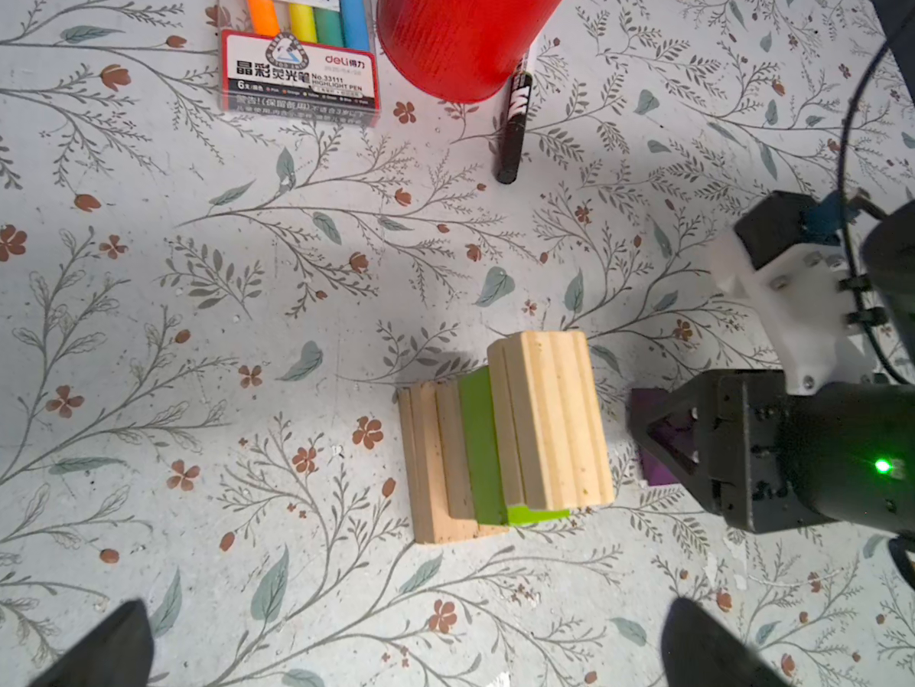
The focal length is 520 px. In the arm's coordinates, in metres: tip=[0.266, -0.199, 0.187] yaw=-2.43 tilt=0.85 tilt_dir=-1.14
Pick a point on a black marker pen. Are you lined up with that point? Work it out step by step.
Black marker pen: at (513, 122)
Where the gripper would land if it went straight down: (292, 570)
Offset right in the picture ≈ 0.129 m
Offset up in the picture ≈ 0.263 m
Picture right, in the arm's axes = (cos(yaw), sin(yaw)) = (cos(-2.43), sin(-2.43)) = (-0.757, -0.653)
Picture up, in the arm's axes = (-sin(yaw), cos(yaw)) = (0.653, -0.757)
Move = offset right × picture right + offset up × picture up = 0.129 × (-0.757, -0.653) + 0.263 × (0.653, -0.757) = (0.074, -0.283) m
Goal = tip + move = (0.266, -0.199) + (0.074, -0.283) = (0.340, -0.482) m
Distance to move = √(0.074² + (-0.283)²) = 0.293 m
Lined up (within 0.02 m)? 0.293 ≥ 0.02, so no
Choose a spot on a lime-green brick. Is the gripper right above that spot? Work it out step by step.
Lime-green brick: at (483, 452)
Where the gripper would land if it went straight down: (292, 570)
Offset right in the picture ≈ 0.067 m
Offset up in the picture ≈ 0.045 m
Picture right, in the arm's axes = (cos(yaw), sin(yaw)) = (cos(-2.43), sin(-2.43)) = (-0.757, -0.653)
Picture up, in the arm's axes = (-sin(yaw), cos(yaw)) = (0.653, -0.757)
Move = offset right × picture right + offset up × picture up = 0.067 × (-0.757, -0.653) + 0.045 × (0.653, -0.757) = (-0.021, -0.078) m
Goal = tip + move = (0.266, -0.199) + (-0.021, -0.078) = (0.245, -0.277) m
Distance to move = √((-0.021)² + (-0.078)²) = 0.081 m
Lined up (within 0.02 m)? 0.081 ≥ 0.02, so no
